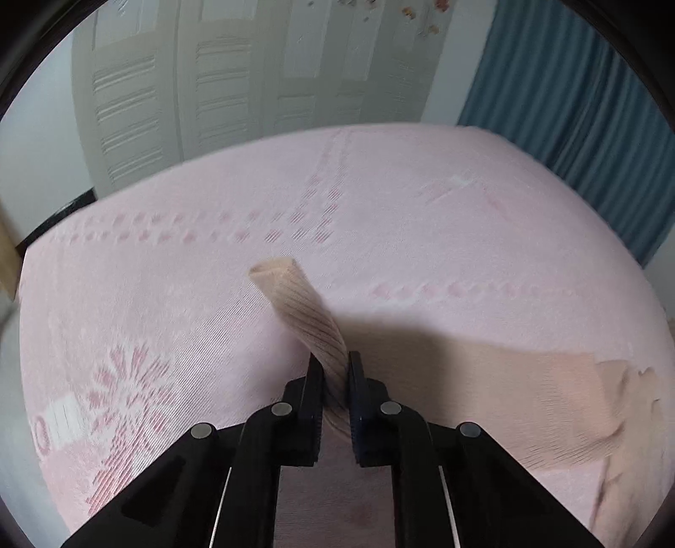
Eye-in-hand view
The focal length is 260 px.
What's the camera depth reading for the sleeve near (527, 387)? -> Roughly 5.1 inches from the viewpoint.
From the viewpoint of this shot, is the surface at (192, 183) under 4 inches away? -> no
From this vantage point, how far off is the surface at (371, 432)? -> That's 2.6 inches.
Estimate how far the surface at (424, 100) lies from the sleeve near (527, 387) in the physical scene. -> About 90.4 inches, straight-line.
Depth comparison between the surface at (295, 125) and the surface at (419, 361): which is farther? -> It would be the surface at (295, 125).
